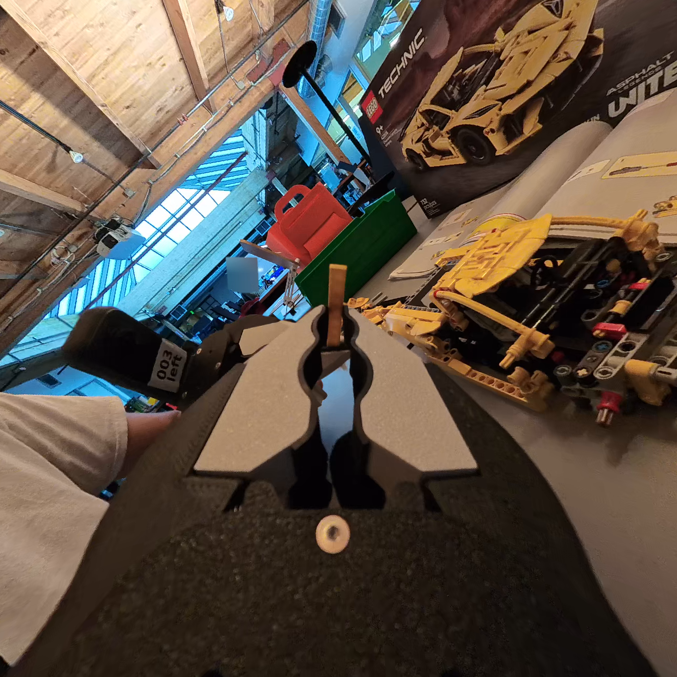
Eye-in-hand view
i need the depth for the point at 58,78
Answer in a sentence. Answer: I'd estimate 106.2in.
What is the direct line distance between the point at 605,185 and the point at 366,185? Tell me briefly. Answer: Around 153.3in, point to point.
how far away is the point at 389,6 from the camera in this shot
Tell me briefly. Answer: 174.8in or so.
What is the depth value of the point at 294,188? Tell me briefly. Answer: Estimated at 43.4in.
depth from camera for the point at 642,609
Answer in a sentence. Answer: Its depth is about 3.6in.
